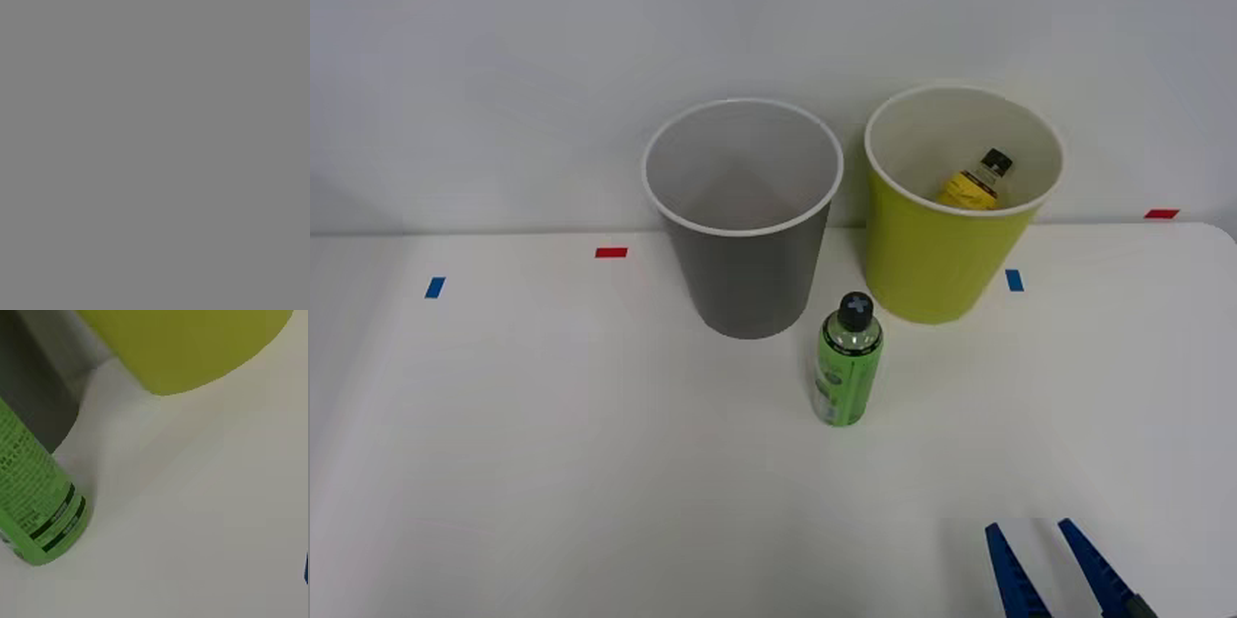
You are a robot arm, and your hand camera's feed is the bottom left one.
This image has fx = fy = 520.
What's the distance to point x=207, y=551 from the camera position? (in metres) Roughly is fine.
0.28m

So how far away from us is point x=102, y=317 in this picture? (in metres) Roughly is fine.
0.40m

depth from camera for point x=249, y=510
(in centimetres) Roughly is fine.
28cm

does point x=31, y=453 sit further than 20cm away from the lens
yes

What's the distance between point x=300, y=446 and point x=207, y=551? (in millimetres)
81mm

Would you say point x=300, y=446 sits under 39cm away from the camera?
yes

